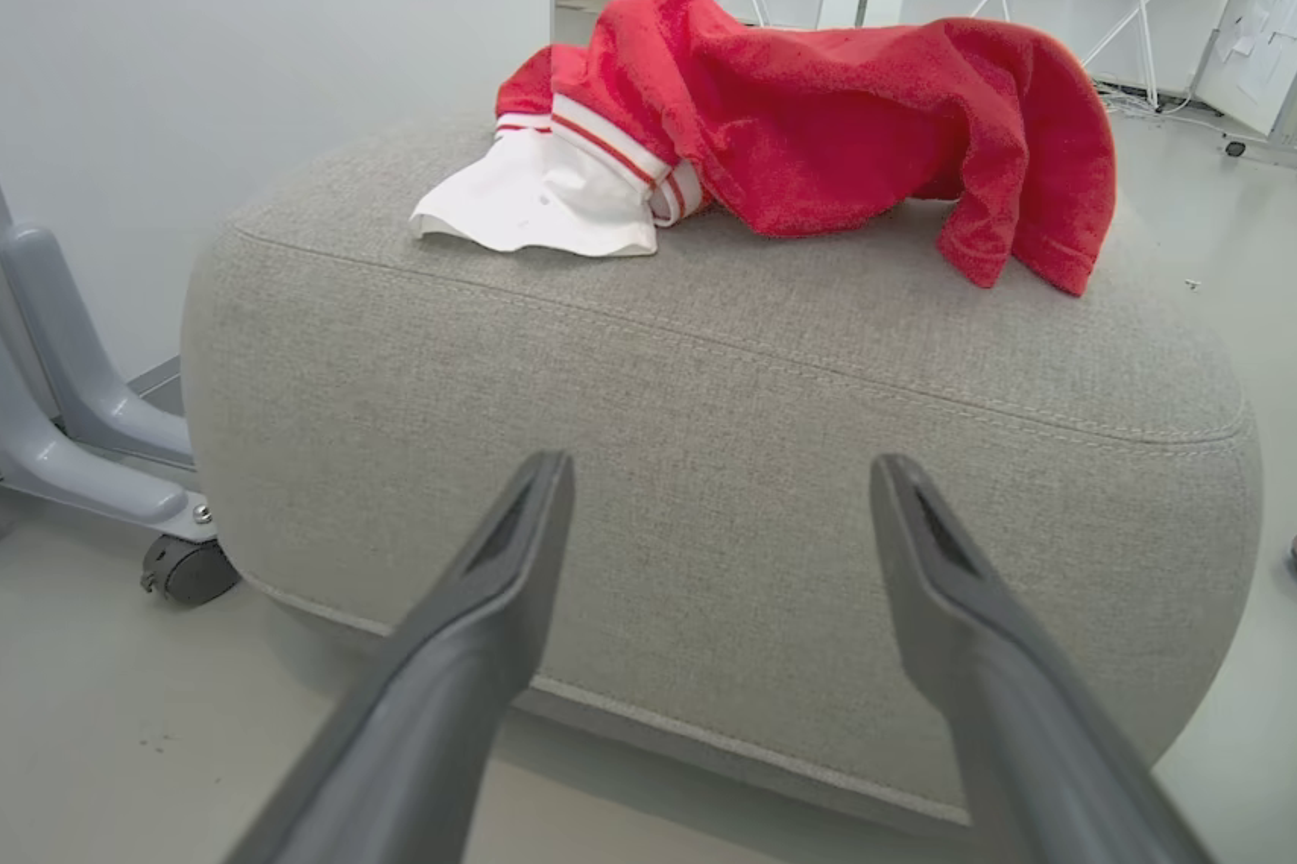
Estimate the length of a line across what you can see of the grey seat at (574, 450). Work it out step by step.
True size ≈ 51.3 cm
Opposite edges: (185, 388), (1253, 558)
Apparent size = √((1253 − 185)² + (558 − 388)²) = 1081 px
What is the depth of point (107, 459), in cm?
60.1
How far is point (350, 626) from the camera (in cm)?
43.4
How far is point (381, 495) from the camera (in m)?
0.361
